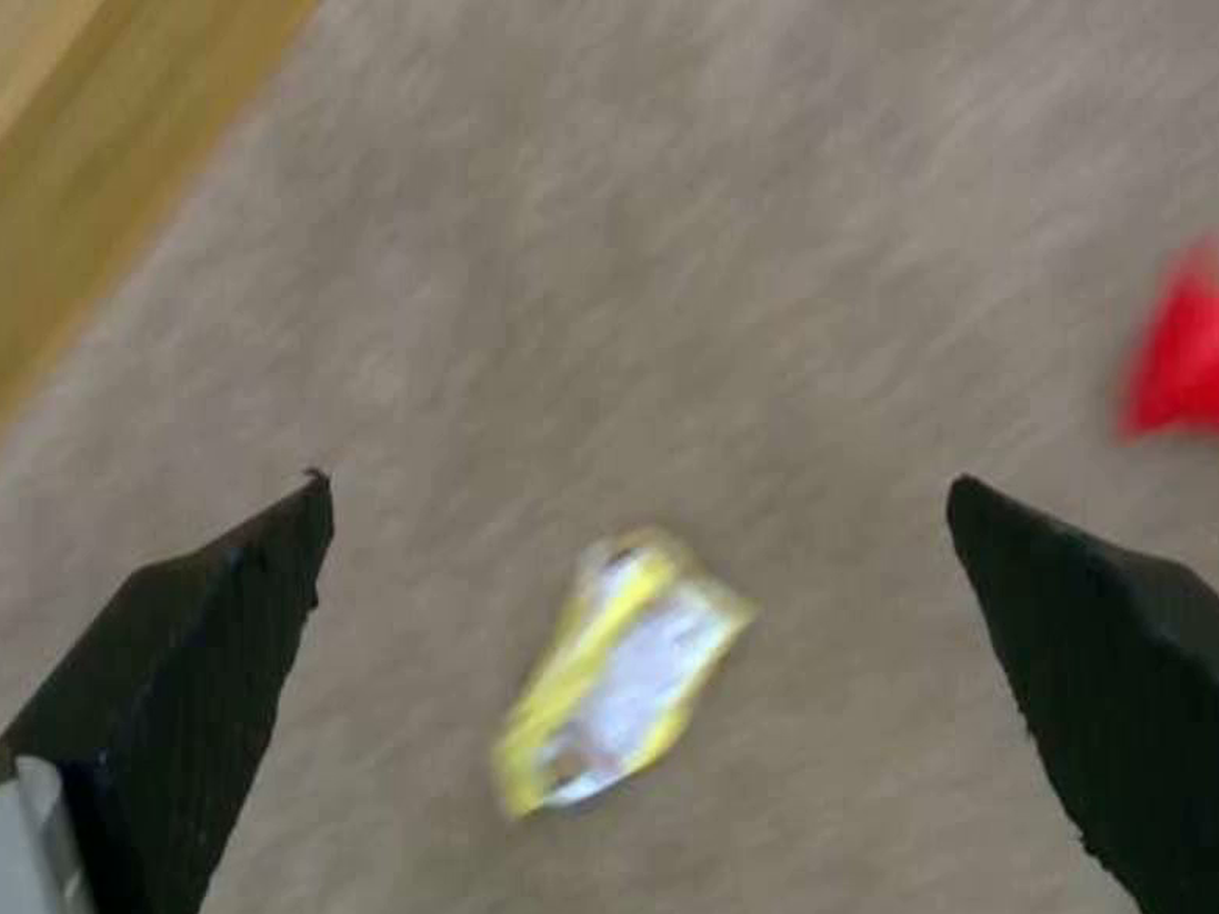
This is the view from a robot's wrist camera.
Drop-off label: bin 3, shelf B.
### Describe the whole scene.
A blurry view looks down on a grey-brown surface, with two dark gripper fingers reaching in from the lower left and right. A yellow-and-white wrapper or packet lies between them, and part of something bright red shows at the right edge. A yellowish-brown strip that may be wood crosses the top left corner.

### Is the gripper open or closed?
It is open.

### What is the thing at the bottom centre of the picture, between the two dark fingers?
A crinkled yellow-and-white wrapper or packet.

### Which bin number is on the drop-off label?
Bin 3.

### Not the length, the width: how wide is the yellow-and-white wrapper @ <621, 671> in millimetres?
About 63 mm.

